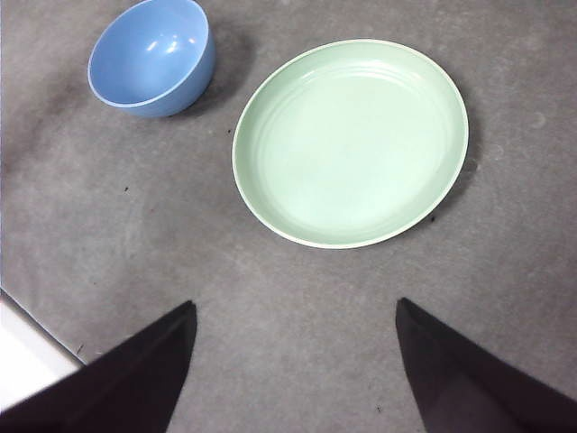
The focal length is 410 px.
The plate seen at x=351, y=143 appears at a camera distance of 36.5 cm.
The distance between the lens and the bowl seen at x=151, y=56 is 46.1 cm.
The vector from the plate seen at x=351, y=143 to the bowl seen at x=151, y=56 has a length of 25.9 cm.
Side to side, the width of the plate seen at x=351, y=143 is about 19.8 cm.
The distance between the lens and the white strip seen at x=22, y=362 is 38.1 cm.
